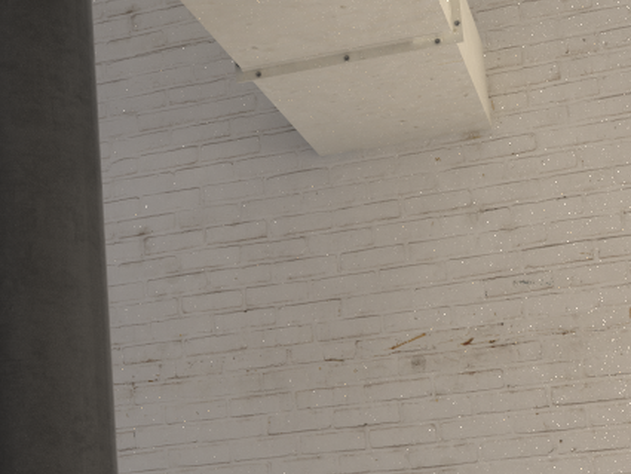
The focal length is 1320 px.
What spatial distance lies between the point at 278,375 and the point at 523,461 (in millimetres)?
864

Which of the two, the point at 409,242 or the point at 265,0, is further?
the point at 409,242

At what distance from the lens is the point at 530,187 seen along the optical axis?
4379 mm

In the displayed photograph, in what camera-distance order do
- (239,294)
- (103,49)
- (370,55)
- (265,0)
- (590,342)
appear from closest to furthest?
(265,0) → (370,55) → (590,342) → (239,294) → (103,49)

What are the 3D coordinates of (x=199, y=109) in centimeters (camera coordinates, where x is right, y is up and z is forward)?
(-42, 45, 474)

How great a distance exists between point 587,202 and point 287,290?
1031mm

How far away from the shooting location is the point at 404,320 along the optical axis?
439cm

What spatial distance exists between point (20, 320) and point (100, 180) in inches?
20.1

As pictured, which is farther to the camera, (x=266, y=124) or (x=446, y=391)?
(x=266, y=124)

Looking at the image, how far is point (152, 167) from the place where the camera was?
4738 millimetres

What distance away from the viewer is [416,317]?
172 inches

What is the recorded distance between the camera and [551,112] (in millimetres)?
4415

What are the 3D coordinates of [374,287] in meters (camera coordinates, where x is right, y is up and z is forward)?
(0.20, -0.17, 4.44)

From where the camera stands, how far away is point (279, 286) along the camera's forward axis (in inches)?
178

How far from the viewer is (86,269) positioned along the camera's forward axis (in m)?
3.37

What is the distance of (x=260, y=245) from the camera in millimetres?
4570

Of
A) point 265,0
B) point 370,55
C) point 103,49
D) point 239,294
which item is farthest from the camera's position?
point 103,49

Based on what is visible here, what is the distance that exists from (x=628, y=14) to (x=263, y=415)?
5.86ft

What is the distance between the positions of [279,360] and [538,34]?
139 cm

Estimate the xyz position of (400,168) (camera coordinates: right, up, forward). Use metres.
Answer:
(0.28, 0.23, 4.51)

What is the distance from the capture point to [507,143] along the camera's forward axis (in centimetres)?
443

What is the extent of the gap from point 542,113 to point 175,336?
4.76ft

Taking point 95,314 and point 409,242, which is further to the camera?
point 409,242
